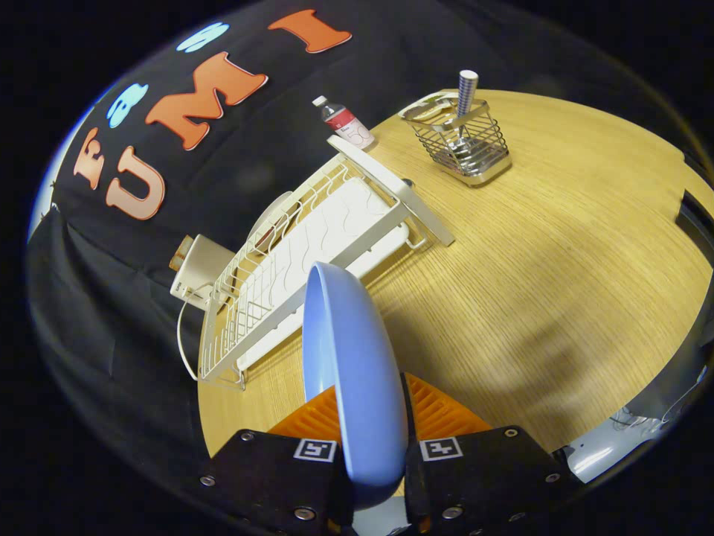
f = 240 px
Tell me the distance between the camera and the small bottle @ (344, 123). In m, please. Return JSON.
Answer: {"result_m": 0.418}
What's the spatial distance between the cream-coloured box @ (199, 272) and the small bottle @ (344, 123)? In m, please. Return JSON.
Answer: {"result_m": 0.500}
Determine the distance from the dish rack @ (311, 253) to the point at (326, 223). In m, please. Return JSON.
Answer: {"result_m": 0.066}
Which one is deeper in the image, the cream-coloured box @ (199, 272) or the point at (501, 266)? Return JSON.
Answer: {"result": "cream-coloured box @ (199, 272)"}
